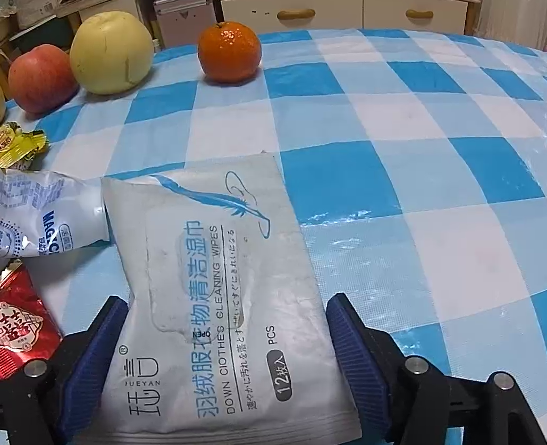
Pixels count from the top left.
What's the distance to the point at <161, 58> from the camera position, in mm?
300 mm.
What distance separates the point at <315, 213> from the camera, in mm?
159 mm.
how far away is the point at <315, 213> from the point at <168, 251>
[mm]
75 mm.
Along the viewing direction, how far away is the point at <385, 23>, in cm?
112.8 cm.
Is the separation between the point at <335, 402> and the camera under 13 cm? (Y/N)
Y.
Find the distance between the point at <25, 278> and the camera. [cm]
12.1 cm.
